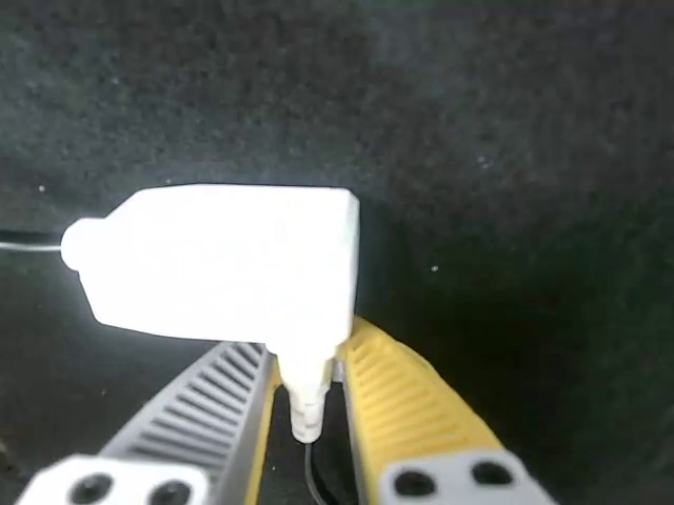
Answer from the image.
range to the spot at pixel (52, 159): 11.6 cm
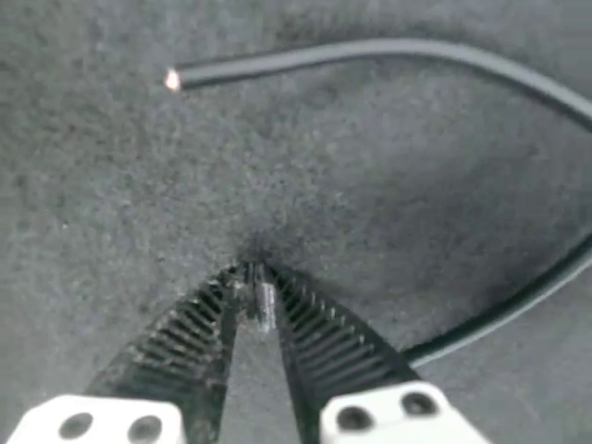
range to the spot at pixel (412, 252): 10.8 cm
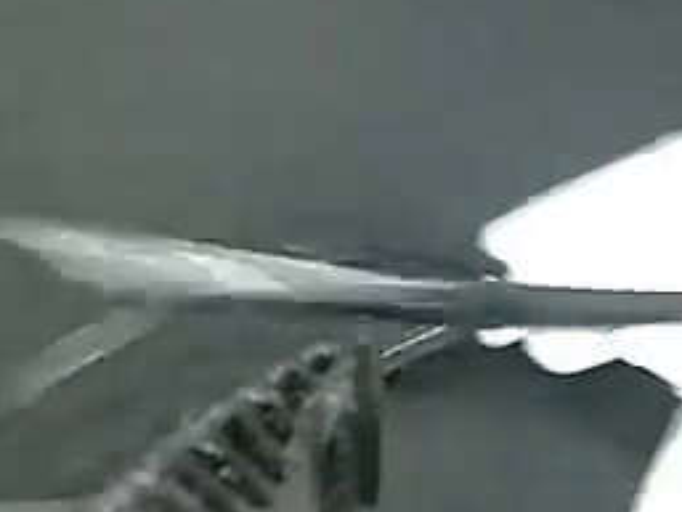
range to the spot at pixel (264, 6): 26.2 cm
